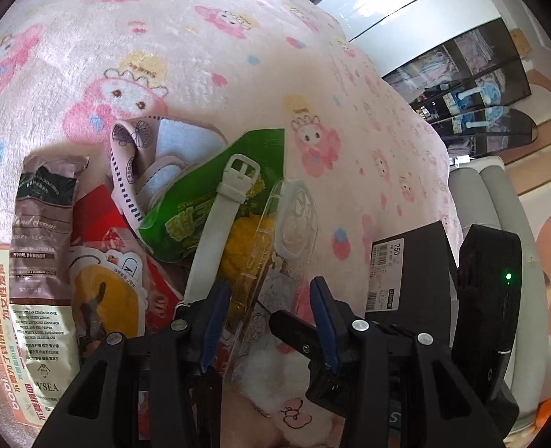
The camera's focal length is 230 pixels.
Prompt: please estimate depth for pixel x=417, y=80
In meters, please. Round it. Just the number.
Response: 1.29

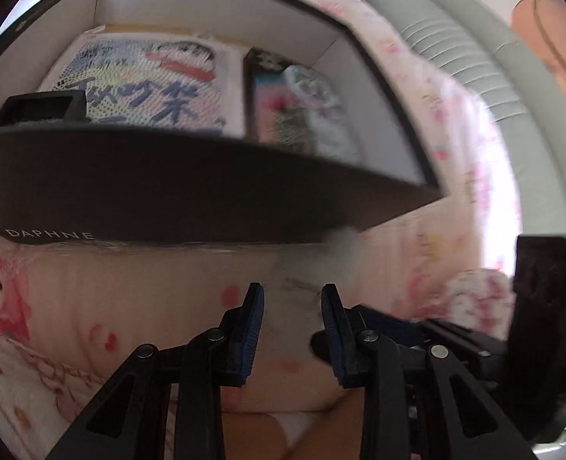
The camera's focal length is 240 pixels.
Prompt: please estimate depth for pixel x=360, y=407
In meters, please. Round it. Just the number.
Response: 0.15

